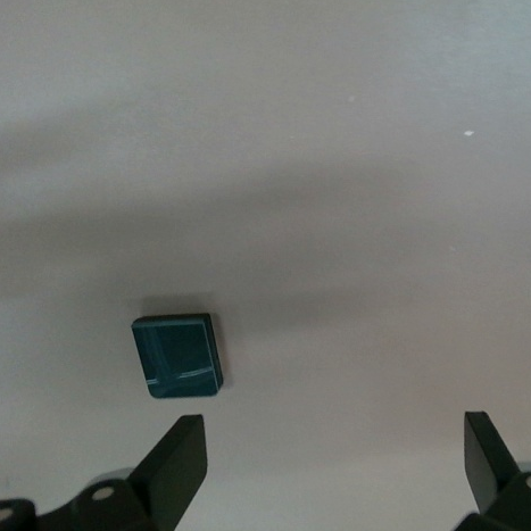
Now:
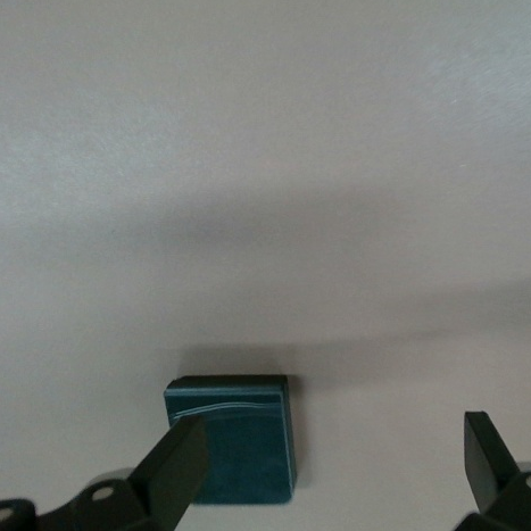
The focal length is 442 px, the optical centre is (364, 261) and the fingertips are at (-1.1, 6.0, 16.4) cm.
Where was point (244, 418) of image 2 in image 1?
[184, 340]
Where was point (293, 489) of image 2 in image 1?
[219, 387]
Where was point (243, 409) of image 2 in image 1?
[182, 334]
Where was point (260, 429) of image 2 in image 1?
[194, 347]
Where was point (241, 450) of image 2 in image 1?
[181, 361]
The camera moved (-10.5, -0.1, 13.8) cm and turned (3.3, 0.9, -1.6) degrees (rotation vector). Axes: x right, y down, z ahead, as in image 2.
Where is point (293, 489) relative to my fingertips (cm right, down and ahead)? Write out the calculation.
Match in image 1: (219, 387)
Lens distortion: small
Corrected for the turn = (219, 387) rotated by (-3.3, -0.9, 1.6) degrees = (205, 411)
Parallax in x = 205 - 293 = -88 px
Pixels from centre = 205 - 364 = -159 px
Depth = (focal length * move right - pixels from centre * move ahead) / parallax = (442 * (-10.5) - (-159) * 13.8) / (-88) = (-4641 - (-2194.2)) / (-88) = -2446.8 / (-88) = 27.8 cm
Right of the camera: about -4.5 cm
Down from the camera: about 14.5 cm
From the fingertips = (right, down, depth) - fingertips = (-4.5, 14.5, 27.8) - (-1.1, 6.0, 16.4) = (-3.4, 8.5, 11.4) cm
If I closed now, would that point be between the fingertips? no
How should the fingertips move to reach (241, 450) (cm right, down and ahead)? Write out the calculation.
Match in image 1: (181, 361)
Lens distortion: small
Corrected for the turn = (181, 361) rotated by (-3.3, -0.9, 1.6) degrees = (167, 384)
Parallax in x = 167 - 241 = -74 px
Pixels from centre = 167 - 364 = -197 px
Depth = (focal length * move right - pixels from centre * move ahead) / parallax = (442 * (-10.5) - (-197) * 13.8) / (-74) = (-4641 - (-2718.6)) / (-74) = -1922.4 / (-74) = 26.0 cm
Right of the camera: about -7.3 cm
Down from the camera: about 11.2 cm
From the fingertips = (right, down, depth) - fingertips = (-7.3, 11.2, 26.0) - (-1.1, 6.0, 16.4) = (-6.2, 5.2, 9.6) cm
If I closed now, would that point be between the fingertips? no
